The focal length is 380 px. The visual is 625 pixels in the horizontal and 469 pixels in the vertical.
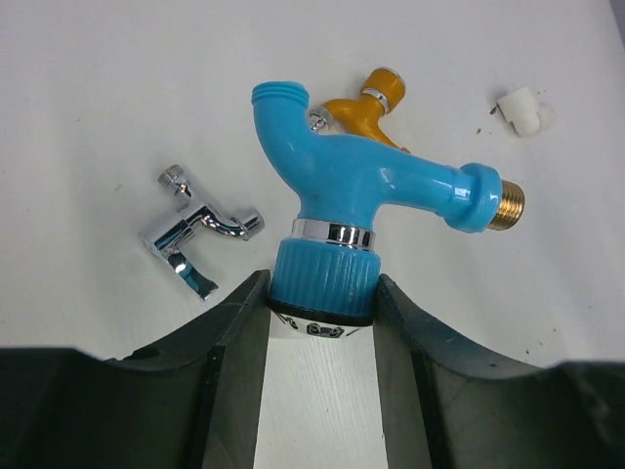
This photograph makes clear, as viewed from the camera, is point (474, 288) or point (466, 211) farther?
point (474, 288)

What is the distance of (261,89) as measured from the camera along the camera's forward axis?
0.13 metres

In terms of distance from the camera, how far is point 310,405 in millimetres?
310

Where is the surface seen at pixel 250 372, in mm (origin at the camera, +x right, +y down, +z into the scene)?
(-19, 39, 108)

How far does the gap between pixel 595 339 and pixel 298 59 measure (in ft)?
1.54

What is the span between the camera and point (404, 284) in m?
0.36

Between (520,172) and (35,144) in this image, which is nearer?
(35,144)

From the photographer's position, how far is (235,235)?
29.5 centimetres

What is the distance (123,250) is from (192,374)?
24.6 centimetres

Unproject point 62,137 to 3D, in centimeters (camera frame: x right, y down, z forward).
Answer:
(-18.5, -7.1, 27.3)

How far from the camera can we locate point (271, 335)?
0.31 m

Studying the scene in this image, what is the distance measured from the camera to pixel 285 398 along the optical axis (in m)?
0.30

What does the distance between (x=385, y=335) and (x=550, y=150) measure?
483 mm

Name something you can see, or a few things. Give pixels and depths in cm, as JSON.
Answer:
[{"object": "silver faucet", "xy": [177, 227], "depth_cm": 26.9}, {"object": "bright blue faucet", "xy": [361, 187], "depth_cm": 12.8}]

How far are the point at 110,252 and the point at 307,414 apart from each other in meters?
0.20

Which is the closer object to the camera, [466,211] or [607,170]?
[466,211]

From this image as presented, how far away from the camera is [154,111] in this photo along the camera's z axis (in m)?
0.30

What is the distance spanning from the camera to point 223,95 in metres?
0.33
